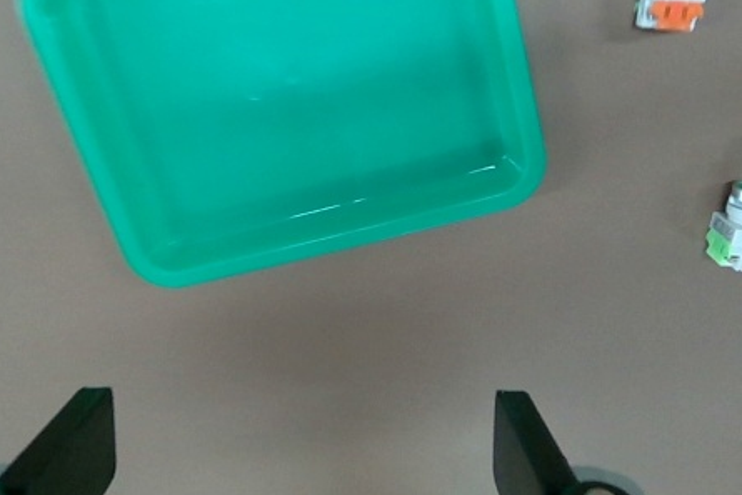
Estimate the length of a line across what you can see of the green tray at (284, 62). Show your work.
True size ≈ 32.3 cm
Opposite edges: (76, 142), (514, 6)
Apparent size = sqrt((514 - 76)^2 + (142 - 6)^2) = 459 px
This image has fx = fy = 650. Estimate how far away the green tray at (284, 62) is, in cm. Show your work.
Distance from the camera = focal length * true size / apparent size = 650 * 32.3 / 459 = 45.7 cm
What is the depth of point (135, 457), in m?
0.608
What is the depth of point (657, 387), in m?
0.565
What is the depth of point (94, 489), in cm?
14.0
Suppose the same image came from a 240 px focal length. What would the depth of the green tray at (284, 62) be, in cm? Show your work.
Distance from the camera = focal length * true size / apparent size = 240 * 32.3 / 459 = 16.9 cm
